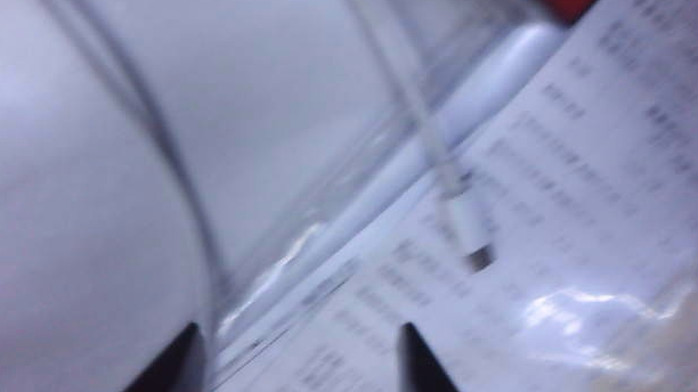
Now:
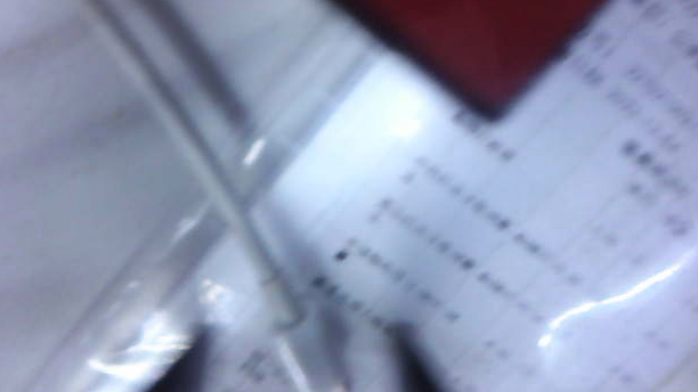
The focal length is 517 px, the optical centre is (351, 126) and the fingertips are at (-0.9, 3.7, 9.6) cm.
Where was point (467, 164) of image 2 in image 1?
[552, 119]
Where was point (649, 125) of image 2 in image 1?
[664, 98]
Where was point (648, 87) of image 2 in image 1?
[664, 73]
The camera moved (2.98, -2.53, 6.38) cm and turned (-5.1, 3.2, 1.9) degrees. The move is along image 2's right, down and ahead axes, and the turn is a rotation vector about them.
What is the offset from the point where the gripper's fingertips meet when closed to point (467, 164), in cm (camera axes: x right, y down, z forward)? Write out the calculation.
Match in image 1: (552, 119)
Lens distortion: small
Without the rotation = (552, 119) rotated by (5.1, -3.2, -1.9) degrees = (519, 67)
Parallax in y = 67 - 164 = -97 px
Pixels from centre = 67 - 126 = -59 px
Depth = (focal length * move down - pixels from centre * move ahead) / parallax = (517 * (-2.53) - (-59) * 6.38) / (-97) = (-1308.01 - (-376.42)) / (-97) = -931.59 / (-97) = 9.6 cm
Right of the camera = (x - centre x) * depth / focal length = (467 - 351) * 9.6 / 517 = 2.2 cm
Down from the camera = (y - centre y) * depth / focal length = (164 - 126) * 9.6 / 517 = 0.7 cm
From the fingertips = (right, down, depth) - fingertips = (2.2, 0.7, 9.6) - (-0.9, 3.7, 9.6) = (3.1, -3.0, 0.0) cm
Between the fingers? no
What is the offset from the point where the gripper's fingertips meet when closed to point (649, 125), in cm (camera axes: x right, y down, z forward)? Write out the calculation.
Match in image 1: (664, 98)
Lens distortion: small
Without the rotation = (664, 98) rotated by (5.1, -3.2, -1.9) degrees = (627, 43)
Parallax in y = 43 - 125 = -82 px
Pixels from centre = 43 - 126 = -83 px
Depth = (focal length * move down - pixels from centre * move ahead) / parallax = (517 * (-2.53) - (-83) * 6.38) / (-82) = (-1308.01 - (-529.54)) / (-82) = -778.47 / (-82) = 9.5 cm
Right of the camera = (x - centre x) * depth / focal length = (649 - 351) * 9.5 / 517 = 5.5 cm
Down from the camera = (y - centre y) * depth / focal length = (125 - 126) * 9.5 / 517 = 0.0 cm
From the fingertips = (right, down, depth) - fingertips = (5.5, 0.0, 9.5) - (-0.9, 3.7, 9.6) = (6.4, -3.7, -0.1) cm
Between the fingers? no
